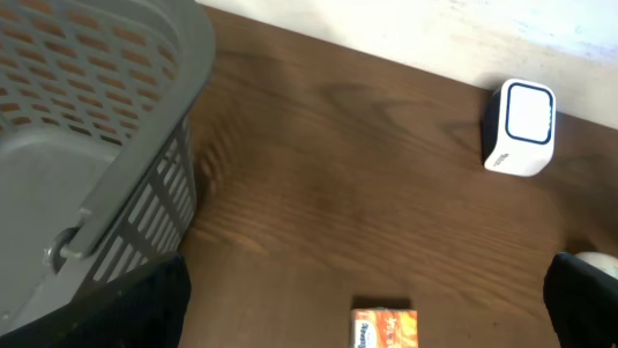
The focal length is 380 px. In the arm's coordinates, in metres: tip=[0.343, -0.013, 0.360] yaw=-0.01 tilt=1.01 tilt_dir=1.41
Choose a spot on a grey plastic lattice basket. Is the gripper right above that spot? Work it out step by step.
Grey plastic lattice basket: pixel (103, 46)
Going straight down, the gripper lands at: (283, 341)
Error right in the image ≈ -0.183 m
Error up in the image ≈ 0.207 m
Image right, in the arm's axes = (cos(yaw), sin(yaw)) = (cos(-0.01), sin(-0.01)) = (1.000, -0.010)
Image up, in the arm's axes = (-sin(yaw), cos(yaw)) = (0.010, 1.000)
Move = error right × image right + error up × image up = -0.183 × (1.000, -0.010) + 0.207 × (0.010, 1.000) = (-0.181, 0.209) m
New position = tip + move = (0.343, -0.013) + (-0.181, 0.209) = (0.162, 0.196) m
Length of the move = √((-0.181)² + 0.209²) = 0.276 m
Lined up (within 0.02 m)? 0.276 ≥ 0.02, so no
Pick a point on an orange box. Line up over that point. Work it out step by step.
Orange box: pixel (386, 326)
Going straight down, the gripper lands at: (283, 341)
Error right in the image ≈ 0.106 m
Error up in the image ≈ 0.015 m
Image right, in the arm's axes = (cos(yaw), sin(yaw)) = (cos(-0.01), sin(-0.01)) = (1.000, -0.010)
Image up, in the arm's axes = (-sin(yaw), cos(yaw)) = (0.010, 1.000)
Move = error right × image right + error up × image up = 0.106 × (1.000, -0.010) + 0.015 × (0.010, 1.000) = (0.106, 0.014) m
New position = tip + move = (0.343, -0.013) + (0.106, 0.014) = (0.449, 0.001) m
Length of the move = √(0.106² + 0.014²) = 0.107 m
Already lined up (within 0.02 m)? 0.107 ≥ 0.02, so no
